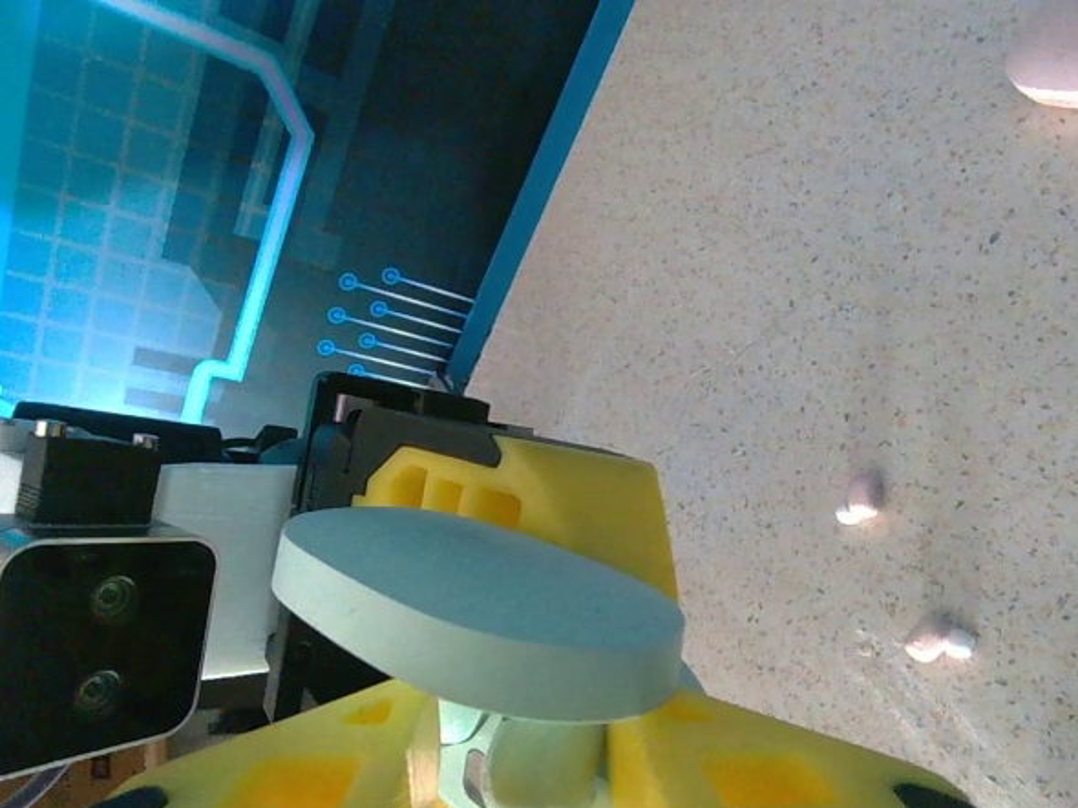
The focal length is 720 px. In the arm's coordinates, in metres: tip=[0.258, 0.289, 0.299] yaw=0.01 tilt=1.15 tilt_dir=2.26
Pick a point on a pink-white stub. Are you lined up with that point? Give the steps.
Pink-white stub: pixel (866, 489)
Where the gripper would land, going straight down: (524, 711)
Gap right in the image ~ -0.097 m, after correcting for the viewing angle (in raw pixels, the point is right of the landing spot)
Gap up in the image ~ 0.096 m
Image right, in the arm's axes = (cos(yaw), sin(yaw)) = (cos(0.01), sin(0.01)) = (1.000, 0.010)
Image up, in the arm's axes = (-sin(yaw), cos(yaw)) = (-0.010, 1.000)
Move = gap right * image right + gap up * image up = -0.097 * (1.000, 0.010) + 0.096 * (-0.010, 1.000) = (-0.098, 0.095) m
New position = tip + move = (0.258, 0.289) + (-0.098, 0.095) = (0.160, 0.384) m
Length of the move = sqrt((-0.098)**2 + 0.095**2) = 0.136 m
Lined up (within 0.02 m)? 0.136 >= 0.02, so no
